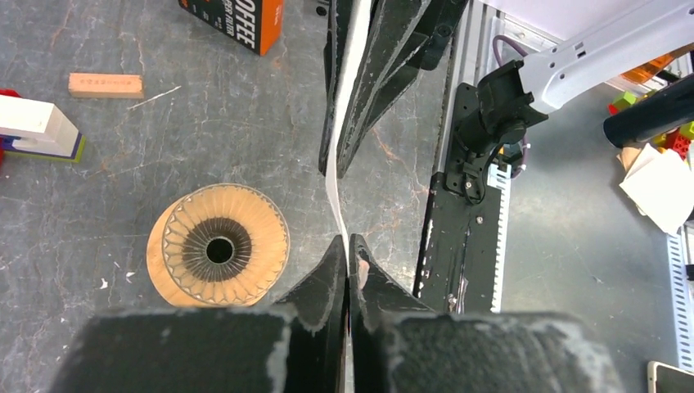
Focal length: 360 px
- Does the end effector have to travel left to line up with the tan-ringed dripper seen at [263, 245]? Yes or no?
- yes
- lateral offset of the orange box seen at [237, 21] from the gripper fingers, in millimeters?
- left: 146 mm
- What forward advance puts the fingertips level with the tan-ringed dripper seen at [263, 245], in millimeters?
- 101 mm
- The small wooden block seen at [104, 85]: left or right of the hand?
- left
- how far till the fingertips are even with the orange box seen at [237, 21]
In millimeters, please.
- 391 mm
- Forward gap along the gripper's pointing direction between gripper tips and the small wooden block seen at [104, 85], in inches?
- 11.4 in
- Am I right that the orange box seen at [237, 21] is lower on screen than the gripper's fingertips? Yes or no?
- no
